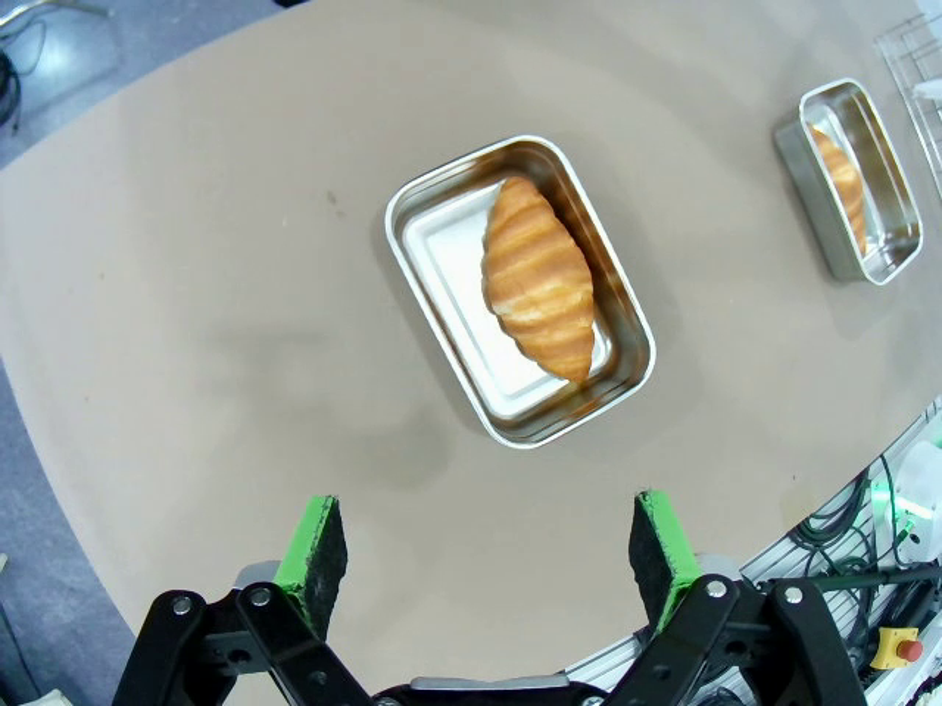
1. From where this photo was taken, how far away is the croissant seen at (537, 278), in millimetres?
339 mm
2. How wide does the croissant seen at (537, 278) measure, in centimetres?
6.8 cm
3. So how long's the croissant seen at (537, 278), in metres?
0.124 m
